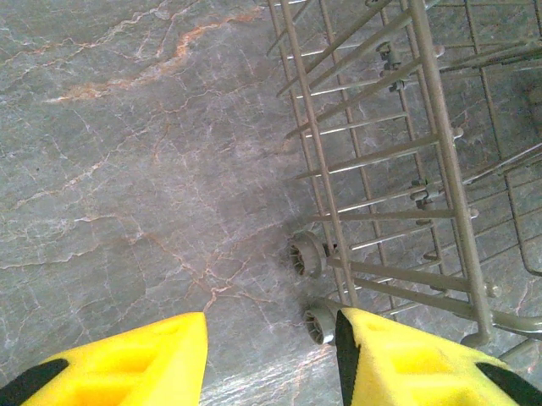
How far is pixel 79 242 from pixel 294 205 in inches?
6.12

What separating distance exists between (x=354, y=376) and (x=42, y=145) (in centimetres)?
22.3

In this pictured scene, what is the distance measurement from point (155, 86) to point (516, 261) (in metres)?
0.41

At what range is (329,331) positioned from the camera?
24.1cm

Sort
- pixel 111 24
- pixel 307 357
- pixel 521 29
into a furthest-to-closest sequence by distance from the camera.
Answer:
pixel 521 29 > pixel 307 357 > pixel 111 24

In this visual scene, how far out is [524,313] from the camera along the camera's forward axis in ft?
1.19

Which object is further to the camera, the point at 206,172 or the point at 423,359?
the point at 206,172

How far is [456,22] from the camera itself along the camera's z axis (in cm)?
35.9

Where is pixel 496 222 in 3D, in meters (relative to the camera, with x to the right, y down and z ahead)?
(0.250, 0.021, 0.359)

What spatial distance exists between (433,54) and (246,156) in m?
0.17

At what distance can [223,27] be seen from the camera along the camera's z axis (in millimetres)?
260

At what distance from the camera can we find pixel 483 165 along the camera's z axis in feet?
1.17

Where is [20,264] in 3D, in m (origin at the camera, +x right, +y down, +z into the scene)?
(-0.149, 0.037, 0.199)

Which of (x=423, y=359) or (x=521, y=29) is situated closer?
(x=423, y=359)

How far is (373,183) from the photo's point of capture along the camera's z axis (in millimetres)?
301

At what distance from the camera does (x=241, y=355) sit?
0.24 metres

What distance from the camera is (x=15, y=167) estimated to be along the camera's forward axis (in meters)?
0.20
